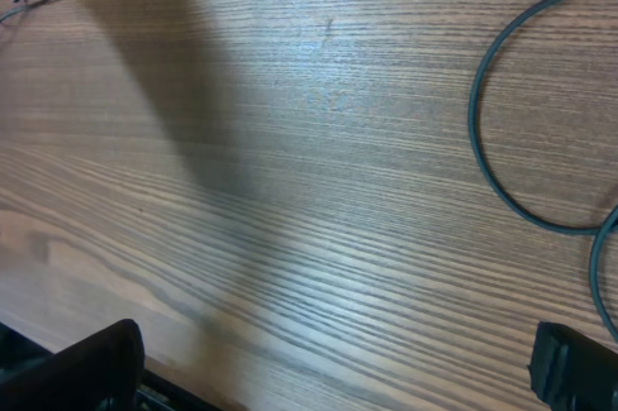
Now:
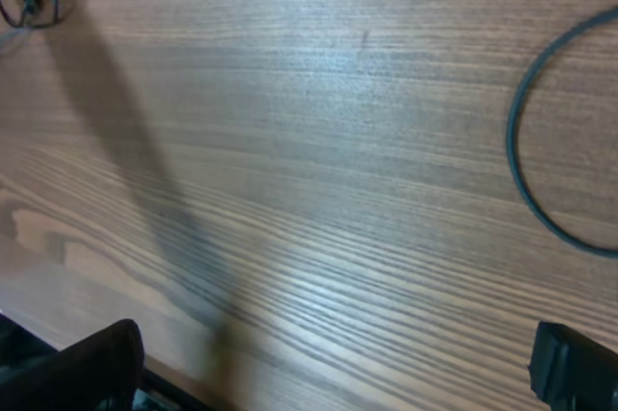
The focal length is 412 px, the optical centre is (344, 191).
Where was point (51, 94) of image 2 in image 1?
[25, 92]
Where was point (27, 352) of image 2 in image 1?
[21, 354]
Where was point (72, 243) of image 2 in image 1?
[55, 242]
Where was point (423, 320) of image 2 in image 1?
[397, 303]
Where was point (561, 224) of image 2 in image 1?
[524, 204]
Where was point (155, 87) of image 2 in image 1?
[127, 83]
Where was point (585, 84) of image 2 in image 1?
[541, 65]
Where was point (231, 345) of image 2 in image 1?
[215, 336]
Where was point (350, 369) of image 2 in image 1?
[330, 354]
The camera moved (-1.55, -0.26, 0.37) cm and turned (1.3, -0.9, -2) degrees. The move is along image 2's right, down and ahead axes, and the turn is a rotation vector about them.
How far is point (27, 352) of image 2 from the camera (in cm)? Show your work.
Match in image 1: (21, 354)
Lens distortion: small
Corrected for the turn = (21, 354) rotated by (-1.3, 0.9, 2) degrees = (23, 352)
Disparity in x = 23 − 27 = -4 px, too small to triangulate
Depth ≈ 201.1 cm
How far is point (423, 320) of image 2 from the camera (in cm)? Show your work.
Match in image 1: (397, 303)
Lens distortion: small
Corrected for the turn = (397, 303) rotated by (-1.3, 0.9, 2) degrees = (400, 315)
Disparity in x = 400 − 423 = -23 px
Pixels from centre = 400 − 344 = 56 px
Depth = (focal length × move right − pixels from centre × move ahead) ÷ disparity = (412 × (-1.55) − 56 × 0.37) ÷ (-23) = (-638.6 − 20.72) ÷ (-23) = -659.32 ÷ (-23) = 28.7 cm
